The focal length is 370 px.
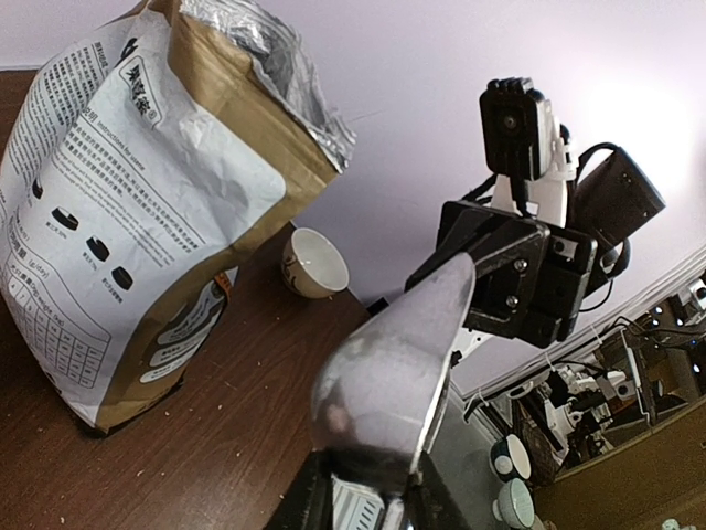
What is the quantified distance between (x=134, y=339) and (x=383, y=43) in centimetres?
63.6

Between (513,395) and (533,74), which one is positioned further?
(513,395)

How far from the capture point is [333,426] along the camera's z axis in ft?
0.27

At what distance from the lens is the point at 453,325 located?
3.82 inches

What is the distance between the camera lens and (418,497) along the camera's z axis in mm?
68

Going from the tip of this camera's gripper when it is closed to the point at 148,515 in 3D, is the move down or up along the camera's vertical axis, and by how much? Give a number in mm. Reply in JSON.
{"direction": "down", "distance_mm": 153}

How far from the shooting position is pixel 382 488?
0.244 ft

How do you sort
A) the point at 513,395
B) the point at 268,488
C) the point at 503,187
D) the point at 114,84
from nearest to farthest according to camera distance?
the point at 114,84 → the point at 503,187 → the point at 268,488 → the point at 513,395

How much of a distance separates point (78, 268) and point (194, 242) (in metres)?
0.07

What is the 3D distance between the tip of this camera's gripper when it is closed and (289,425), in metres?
0.36

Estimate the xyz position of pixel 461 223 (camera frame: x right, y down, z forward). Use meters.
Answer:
(0.054, -0.028, 0.198)

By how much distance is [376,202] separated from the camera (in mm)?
696

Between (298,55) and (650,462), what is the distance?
3.03 metres

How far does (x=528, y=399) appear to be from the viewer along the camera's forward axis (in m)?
1.11

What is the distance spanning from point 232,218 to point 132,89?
0.286 feet

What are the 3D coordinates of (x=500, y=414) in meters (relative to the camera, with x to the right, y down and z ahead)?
(0.379, 0.386, 0.927)

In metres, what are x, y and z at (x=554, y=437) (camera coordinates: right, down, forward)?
(0.683, 0.581, 1.116)

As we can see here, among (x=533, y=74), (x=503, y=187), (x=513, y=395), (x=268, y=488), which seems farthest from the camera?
(x=513, y=395)

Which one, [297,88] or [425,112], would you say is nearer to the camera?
[297,88]

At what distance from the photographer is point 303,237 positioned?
59.1cm

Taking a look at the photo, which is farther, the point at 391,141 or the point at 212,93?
the point at 391,141

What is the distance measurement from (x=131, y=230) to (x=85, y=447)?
0.21 metres

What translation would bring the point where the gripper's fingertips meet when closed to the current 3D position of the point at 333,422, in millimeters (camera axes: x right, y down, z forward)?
(-8, -18, -10)

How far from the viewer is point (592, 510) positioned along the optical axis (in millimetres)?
1916

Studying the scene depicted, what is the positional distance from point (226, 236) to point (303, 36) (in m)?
0.61

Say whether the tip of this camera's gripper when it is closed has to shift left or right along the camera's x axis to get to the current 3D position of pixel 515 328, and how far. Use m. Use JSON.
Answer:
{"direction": "right", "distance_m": 0.085}

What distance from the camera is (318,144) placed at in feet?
0.55
